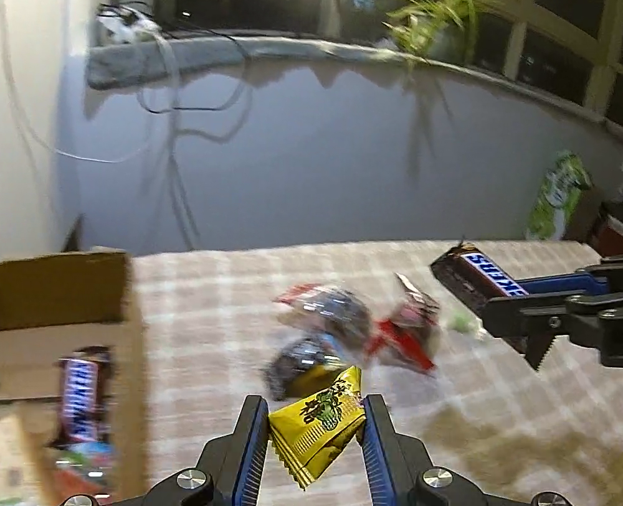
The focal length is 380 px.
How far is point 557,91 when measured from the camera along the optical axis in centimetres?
152.1

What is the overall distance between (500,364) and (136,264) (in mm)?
338

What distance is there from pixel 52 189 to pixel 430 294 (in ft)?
1.933

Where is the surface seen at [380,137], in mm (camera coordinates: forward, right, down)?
(768, 142, -243)

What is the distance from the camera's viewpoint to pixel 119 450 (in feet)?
0.426

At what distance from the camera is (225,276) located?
1.106ft

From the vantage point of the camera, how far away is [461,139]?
0.807m

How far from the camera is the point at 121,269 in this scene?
252 millimetres

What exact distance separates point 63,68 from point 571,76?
208.2cm

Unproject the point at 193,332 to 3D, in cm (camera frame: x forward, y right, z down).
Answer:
(27.6, -9.0, 5.9)

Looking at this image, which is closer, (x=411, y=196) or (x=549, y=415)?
(x=549, y=415)

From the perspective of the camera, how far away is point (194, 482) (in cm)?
6.9

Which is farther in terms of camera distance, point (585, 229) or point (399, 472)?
point (585, 229)

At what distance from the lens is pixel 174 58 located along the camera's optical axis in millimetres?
586

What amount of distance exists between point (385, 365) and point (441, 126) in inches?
26.41

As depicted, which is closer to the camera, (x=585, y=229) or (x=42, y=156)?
(x=42, y=156)

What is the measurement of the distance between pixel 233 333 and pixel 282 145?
52.6 cm

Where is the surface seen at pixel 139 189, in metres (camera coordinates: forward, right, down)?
(0.702, -0.337, -0.134)

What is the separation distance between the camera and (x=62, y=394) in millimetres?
185

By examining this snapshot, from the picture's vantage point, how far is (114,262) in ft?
0.818

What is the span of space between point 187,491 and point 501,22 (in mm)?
1844

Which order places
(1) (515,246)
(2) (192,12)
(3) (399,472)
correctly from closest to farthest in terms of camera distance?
1. (3) (399,472)
2. (1) (515,246)
3. (2) (192,12)

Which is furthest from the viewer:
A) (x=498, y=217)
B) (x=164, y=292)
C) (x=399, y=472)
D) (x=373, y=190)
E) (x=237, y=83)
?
(x=498, y=217)
